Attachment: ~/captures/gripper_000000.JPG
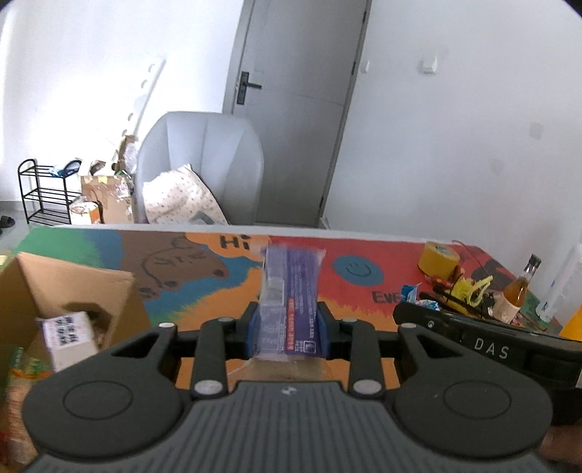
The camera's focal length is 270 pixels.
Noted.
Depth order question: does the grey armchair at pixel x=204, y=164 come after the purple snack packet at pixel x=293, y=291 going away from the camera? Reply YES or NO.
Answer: YES
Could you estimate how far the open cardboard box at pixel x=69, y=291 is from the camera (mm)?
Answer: Approx. 196 millimeters
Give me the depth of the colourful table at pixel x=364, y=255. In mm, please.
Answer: Approx. 511 millimeters
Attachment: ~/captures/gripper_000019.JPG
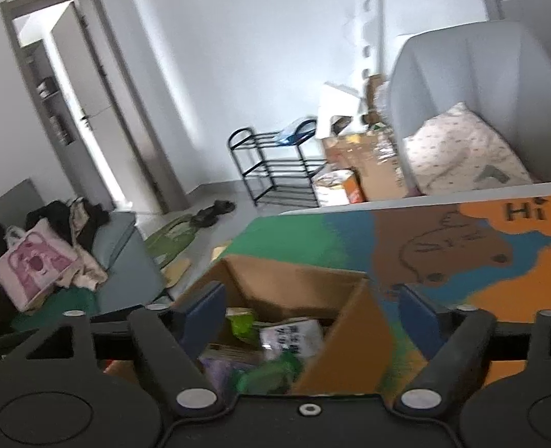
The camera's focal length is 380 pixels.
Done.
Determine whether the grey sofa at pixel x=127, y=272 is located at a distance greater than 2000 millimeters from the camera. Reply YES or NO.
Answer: NO
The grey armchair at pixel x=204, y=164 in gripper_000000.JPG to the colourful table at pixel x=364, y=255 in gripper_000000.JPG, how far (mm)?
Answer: Approx. 719 millimeters
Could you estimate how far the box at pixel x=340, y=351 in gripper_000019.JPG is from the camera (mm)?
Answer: Approx. 231 millimeters
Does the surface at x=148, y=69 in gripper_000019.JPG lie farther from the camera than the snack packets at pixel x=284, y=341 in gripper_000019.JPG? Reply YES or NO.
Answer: YES
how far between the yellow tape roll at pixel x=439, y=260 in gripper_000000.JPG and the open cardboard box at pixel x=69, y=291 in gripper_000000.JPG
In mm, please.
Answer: Approx. 571 millimeters
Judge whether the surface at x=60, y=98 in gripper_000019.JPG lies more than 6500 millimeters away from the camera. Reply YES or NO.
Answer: NO
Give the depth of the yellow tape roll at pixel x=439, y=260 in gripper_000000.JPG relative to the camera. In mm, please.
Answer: Approx. 466 millimeters
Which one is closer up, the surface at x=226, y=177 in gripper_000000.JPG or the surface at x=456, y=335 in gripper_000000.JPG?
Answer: The surface at x=456, y=335 in gripper_000000.JPG
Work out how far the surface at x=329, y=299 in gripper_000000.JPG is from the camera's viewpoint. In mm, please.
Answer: Approx. 382 millimeters
